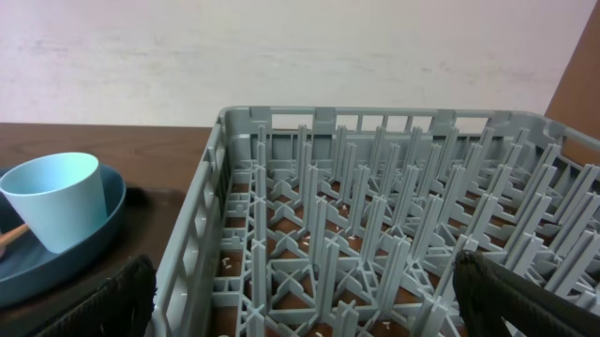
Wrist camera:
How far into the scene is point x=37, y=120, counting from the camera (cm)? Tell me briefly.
In camera coordinates, point x=37, y=120 has a depth of 58.6 cm.

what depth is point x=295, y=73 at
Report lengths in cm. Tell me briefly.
Measured from the camera, point x=295, y=73 is 56.2 cm away.

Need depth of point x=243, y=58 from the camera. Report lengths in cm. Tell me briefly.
Relative to the camera, point x=243, y=58 sits at a depth of 54.5 cm.

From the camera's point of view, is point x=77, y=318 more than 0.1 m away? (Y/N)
N

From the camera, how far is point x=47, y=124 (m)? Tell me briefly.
The z-distance from the camera to point x=47, y=124 is 0.589 m.

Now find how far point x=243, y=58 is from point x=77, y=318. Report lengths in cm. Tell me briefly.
The segment joining point x=77, y=318 and point x=243, y=58 has a length of 53.5 cm.

